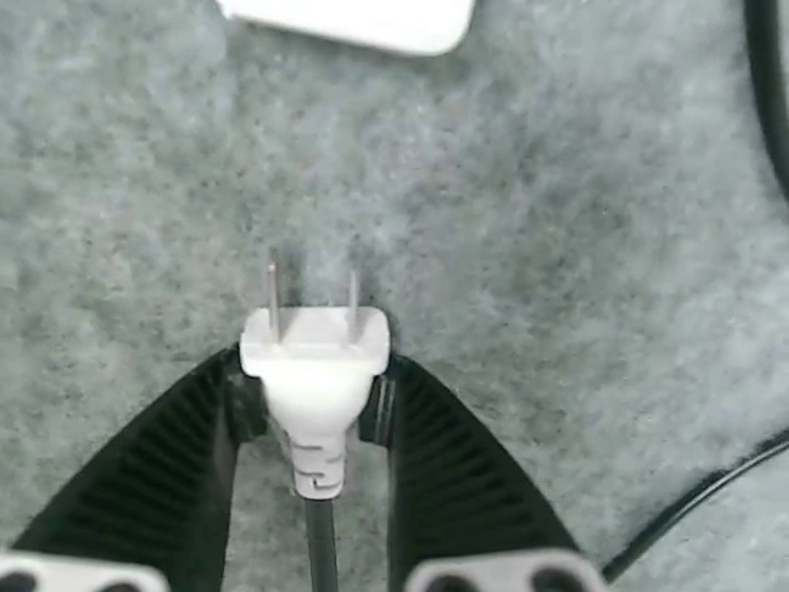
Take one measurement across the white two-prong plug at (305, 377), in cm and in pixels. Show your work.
Physical size ≈ 2.3 cm
Edges: (240, 353), (365, 400)
Apparent size = √((365 − 240)² + (400 − 353)²) = 134 px
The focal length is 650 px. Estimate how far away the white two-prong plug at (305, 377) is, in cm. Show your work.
Depth = focal length × physical size / apparent size = 650 × 2.3 / 134 = 11.2 cm
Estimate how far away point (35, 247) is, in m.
0.106
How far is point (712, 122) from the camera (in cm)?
10.6
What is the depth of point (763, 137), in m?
0.106
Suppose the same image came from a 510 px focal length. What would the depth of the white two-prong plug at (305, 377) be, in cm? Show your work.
Depth = focal length × physical size / apparent size = 510 × 2.3 / 134 = 8.8 cm
